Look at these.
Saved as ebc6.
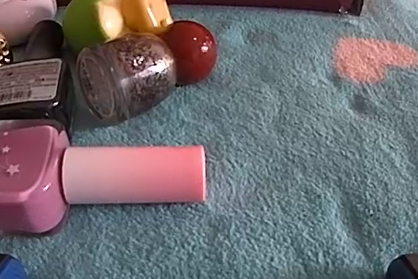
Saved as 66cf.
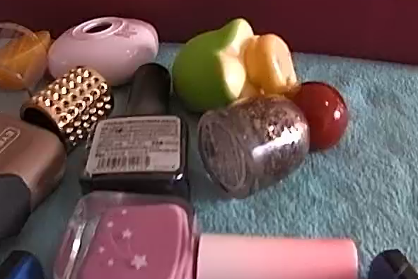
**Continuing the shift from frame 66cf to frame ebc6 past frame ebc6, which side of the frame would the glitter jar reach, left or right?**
left

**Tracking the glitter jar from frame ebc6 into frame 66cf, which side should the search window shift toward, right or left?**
right

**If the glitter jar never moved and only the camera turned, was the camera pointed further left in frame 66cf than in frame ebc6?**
yes

